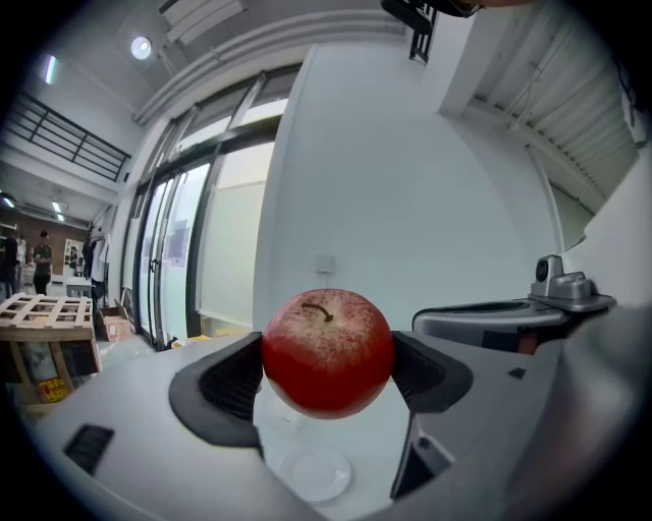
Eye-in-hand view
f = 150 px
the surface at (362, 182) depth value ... 741 mm
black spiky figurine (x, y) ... not in view
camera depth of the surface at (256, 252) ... 748 mm
